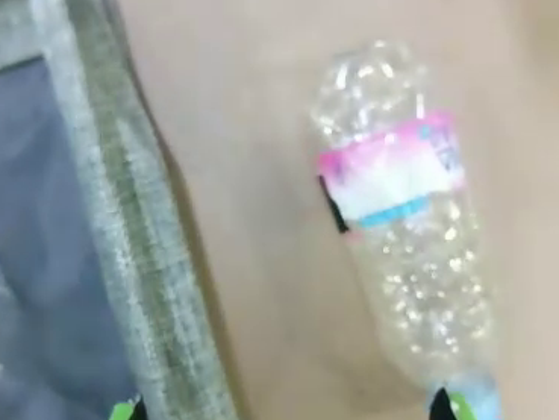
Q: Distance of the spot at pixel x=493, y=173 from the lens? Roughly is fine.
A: 10 in.
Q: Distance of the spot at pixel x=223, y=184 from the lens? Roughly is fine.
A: 10 in.
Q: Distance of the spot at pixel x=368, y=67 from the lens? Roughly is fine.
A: 8 in.
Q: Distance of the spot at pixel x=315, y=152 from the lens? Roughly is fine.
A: 10 in.
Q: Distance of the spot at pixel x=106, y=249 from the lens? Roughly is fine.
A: 7 in.
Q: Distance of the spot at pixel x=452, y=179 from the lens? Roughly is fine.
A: 8 in.
